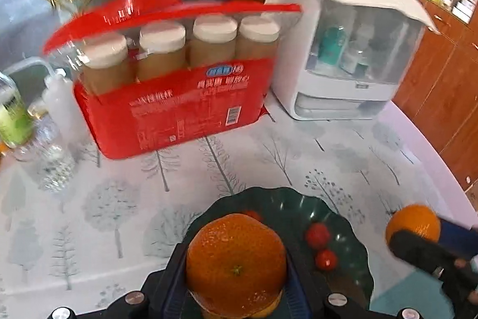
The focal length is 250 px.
Q: I need the width of the large orange @ (x=237, y=258).
1. 8 cm
2. 4 cm
A: 2
Q: Is the dark green scalloped plate or is the large orange @ (x=237, y=258) the farther one from the camera?
1. the large orange
2. the dark green scalloped plate
A: 2
